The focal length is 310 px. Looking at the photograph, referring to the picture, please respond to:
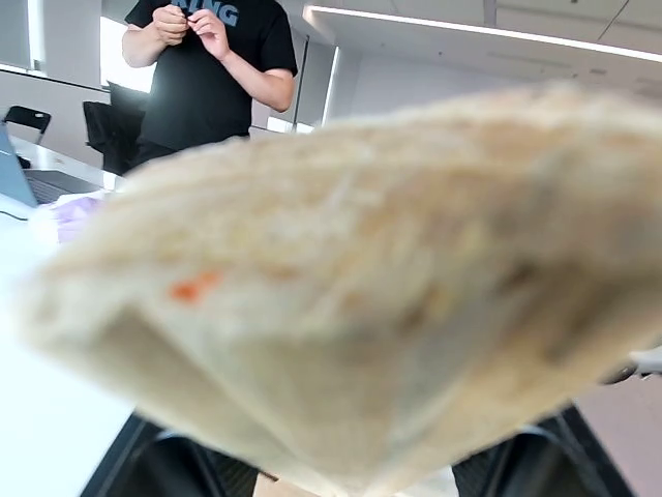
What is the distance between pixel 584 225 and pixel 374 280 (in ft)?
0.11

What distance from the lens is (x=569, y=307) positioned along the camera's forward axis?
4.8cm

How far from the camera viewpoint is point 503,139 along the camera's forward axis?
6.2 centimetres

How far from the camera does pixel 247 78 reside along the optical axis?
1.02 m

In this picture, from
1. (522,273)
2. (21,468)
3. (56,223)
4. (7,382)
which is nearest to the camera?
(522,273)

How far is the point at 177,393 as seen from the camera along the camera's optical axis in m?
0.05

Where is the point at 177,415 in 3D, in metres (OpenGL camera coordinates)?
(-0.028, -0.024, -0.053)

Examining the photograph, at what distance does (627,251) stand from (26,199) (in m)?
0.97

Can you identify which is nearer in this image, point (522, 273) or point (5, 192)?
point (522, 273)

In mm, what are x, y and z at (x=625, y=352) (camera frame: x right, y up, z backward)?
(46, -13, -51)

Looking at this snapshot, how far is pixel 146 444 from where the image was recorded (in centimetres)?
4.9

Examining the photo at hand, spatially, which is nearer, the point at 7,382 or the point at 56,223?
the point at 7,382

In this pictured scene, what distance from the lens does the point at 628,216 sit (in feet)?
0.16

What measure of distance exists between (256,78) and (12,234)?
79.1 centimetres

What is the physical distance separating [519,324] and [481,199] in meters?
0.02

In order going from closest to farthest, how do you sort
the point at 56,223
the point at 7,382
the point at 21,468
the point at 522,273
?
the point at 522,273, the point at 21,468, the point at 7,382, the point at 56,223

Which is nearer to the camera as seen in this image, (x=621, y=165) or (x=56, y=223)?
(x=621, y=165)

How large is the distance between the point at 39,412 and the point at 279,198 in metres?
0.38

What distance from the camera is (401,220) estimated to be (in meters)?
0.05

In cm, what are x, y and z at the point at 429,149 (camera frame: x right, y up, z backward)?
(1.7, 2.4, -6.2)

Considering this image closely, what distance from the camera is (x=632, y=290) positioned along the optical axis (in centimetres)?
4.8

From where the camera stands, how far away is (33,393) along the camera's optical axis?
306 mm

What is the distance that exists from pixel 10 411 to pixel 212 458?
1.226 feet
